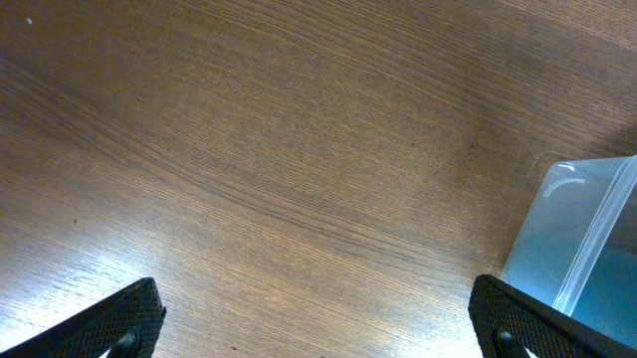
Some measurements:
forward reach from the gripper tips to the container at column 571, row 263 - 3.7 in
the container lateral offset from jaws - right by 6.5 in
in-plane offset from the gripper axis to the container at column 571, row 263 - right by 6.5 in, down by 2.7 in
